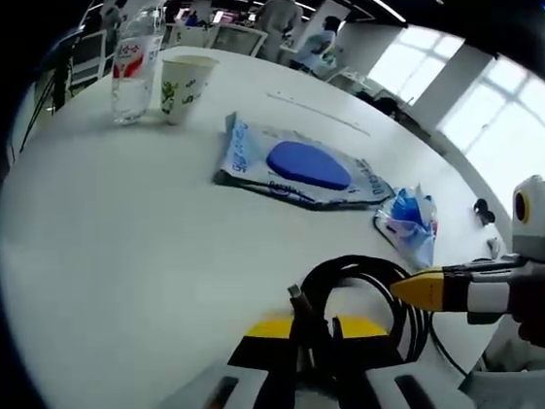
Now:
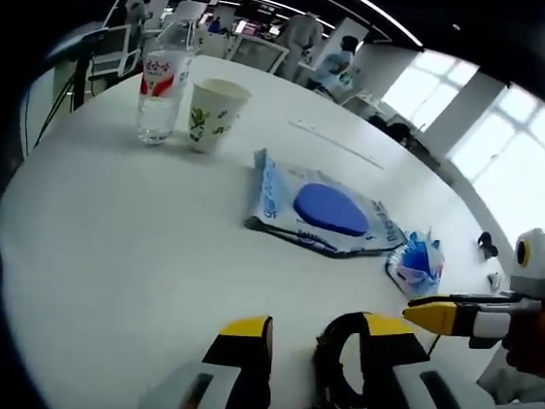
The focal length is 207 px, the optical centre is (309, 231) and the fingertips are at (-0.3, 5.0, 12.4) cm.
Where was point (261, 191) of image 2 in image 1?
[229, 147]
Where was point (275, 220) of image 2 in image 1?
[245, 173]
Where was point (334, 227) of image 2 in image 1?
[312, 180]
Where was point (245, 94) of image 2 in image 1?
[212, 62]
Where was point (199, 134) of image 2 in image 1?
[170, 106]
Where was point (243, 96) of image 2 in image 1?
[210, 64]
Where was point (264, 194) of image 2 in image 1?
[233, 151]
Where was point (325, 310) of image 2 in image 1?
[304, 261]
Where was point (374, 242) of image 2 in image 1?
[357, 194]
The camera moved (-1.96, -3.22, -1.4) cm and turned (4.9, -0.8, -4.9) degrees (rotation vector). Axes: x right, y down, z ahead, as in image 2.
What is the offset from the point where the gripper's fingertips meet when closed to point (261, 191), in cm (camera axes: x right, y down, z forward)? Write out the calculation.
Same point in image 1: (229, 147)
Lens distortion: too large to triangulate
Depth by eye ≈ 20.8 cm
Right of the camera ≈ -5.0 cm
Down from the camera ≈ -4.2 cm
From the fingertips = (right, down, depth) - fingertips = (-5.0, -4.2, 20.8) - (-0.3, 5.0, 12.4) = (-4.7, -9.2, 8.4) cm
Between the fingers? no
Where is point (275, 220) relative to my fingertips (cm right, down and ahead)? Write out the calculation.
Same point in image 1: (245, 173)
Lens distortion: too large to triangulate
Depth by eye ≈ 20.1 cm
Right of the camera = (x - centre x) * depth / focal length = (275 - 309) * 20.1 / 207 = -3.3 cm
Down from the camera = (y - centre y) * depth / focal length = (220 - 231) * 20.1 / 207 = -1.1 cm
From the fingertips = (right, down, depth) - fingertips = (-3.3, -1.1, 20.1) - (-0.3, 5.0, 12.4) = (-3.0, -6.1, 7.7) cm
Between the fingers? no
